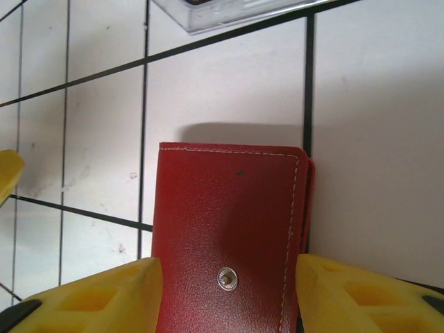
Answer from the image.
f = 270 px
Tell me the up/down offset of the red card holder near (229, 208) relative to the end effector's line of sight in the wrist image.
1.4 centimeters up
Tell me the up/down offset of the silver snap stud near (227, 279) relative to the end effector's line of sight in the wrist image.
0.9 centimeters down
The red card holder near (229, 208): still ahead of the fingertips after they advance 0.69 centimeters in the direction they face?
[A] No [B] Yes
B
